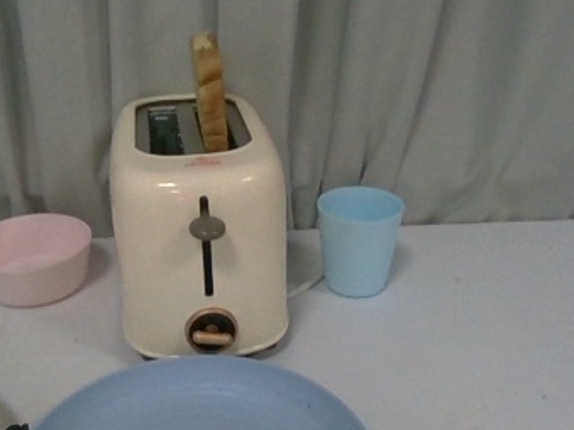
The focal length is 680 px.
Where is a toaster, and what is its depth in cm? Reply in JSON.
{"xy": [197, 210], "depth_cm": 45.6}
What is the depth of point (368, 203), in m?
0.62
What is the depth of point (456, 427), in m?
0.47
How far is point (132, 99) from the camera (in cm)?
62.2
